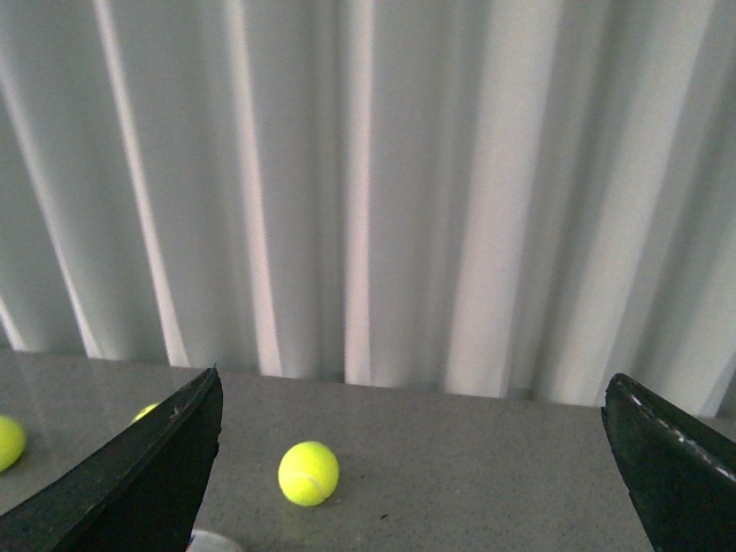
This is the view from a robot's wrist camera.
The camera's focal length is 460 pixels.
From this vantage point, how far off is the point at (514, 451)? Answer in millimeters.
605 mm.

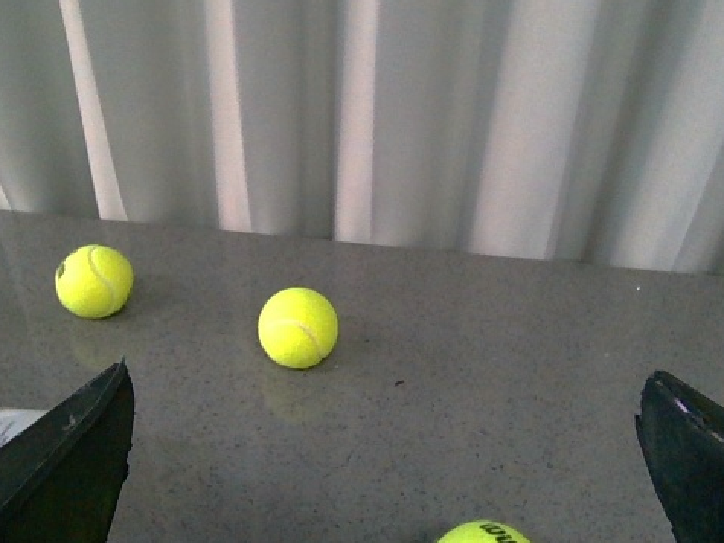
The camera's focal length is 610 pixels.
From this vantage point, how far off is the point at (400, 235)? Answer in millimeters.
709 mm.

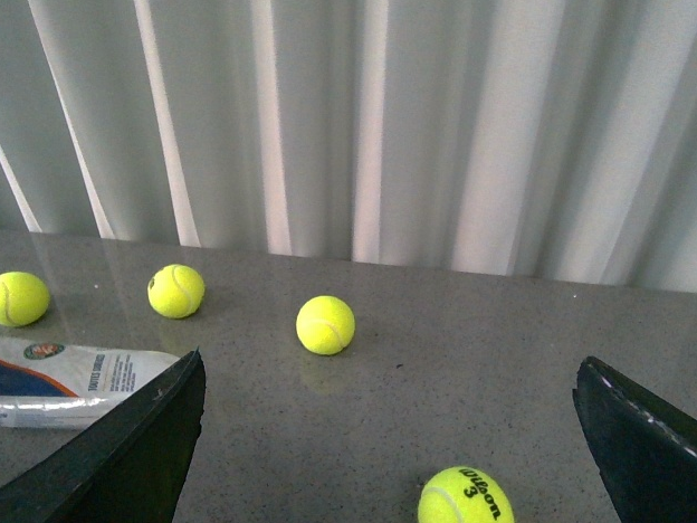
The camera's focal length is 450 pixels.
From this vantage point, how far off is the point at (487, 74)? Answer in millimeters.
559 mm.

